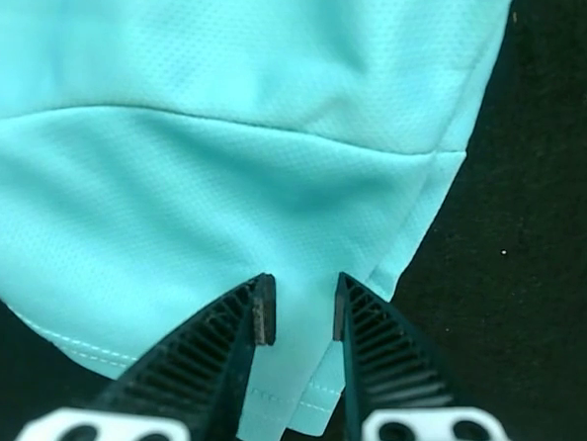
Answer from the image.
### How much greater is the camera distance to the spot at pixel column 171, row 311 than to the spot at pixel column 367, row 153?
2.7 cm

### How far away does the spot at pixel column 64, row 217 sit from the point where this was shot?
13.5 cm

### The spot at pixel column 534, row 384 and the spot at pixel column 171, row 311: distance?
13.1 cm

### Do you think the spot at pixel column 534, row 384 or the spot at pixel column 499, row 109 is closer to the camera?
the spot at pixel column 499, row 109

### Give me the range from the camera to the spot at pixel column 402, row 8.
10.3 cm

### The spot at pixel column 64, row 217 to the spot at pixel column 402, row 8, how far?
11.0 cm

